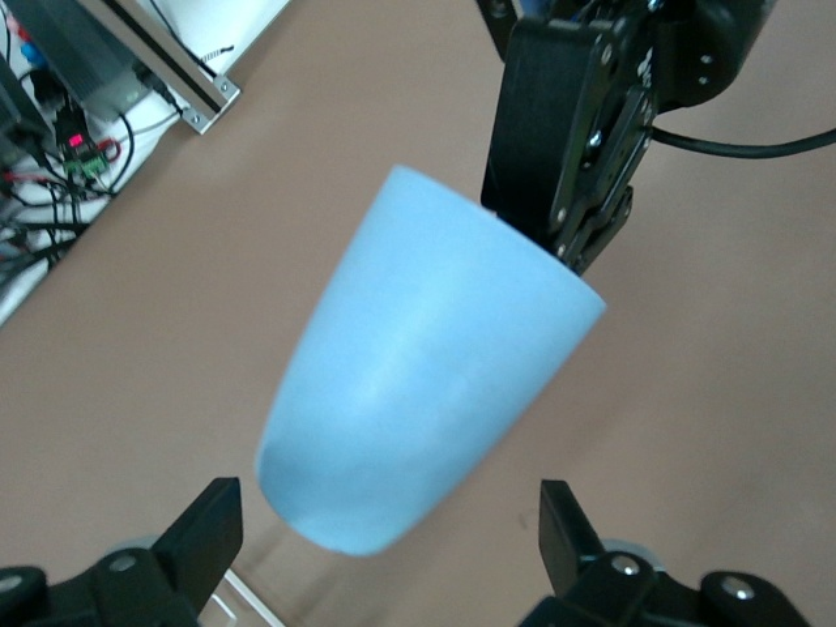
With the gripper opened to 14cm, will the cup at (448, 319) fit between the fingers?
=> Yes.
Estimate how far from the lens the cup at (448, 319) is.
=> It's 17.6cm away.
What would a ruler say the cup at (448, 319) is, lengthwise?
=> close to 13.5cm
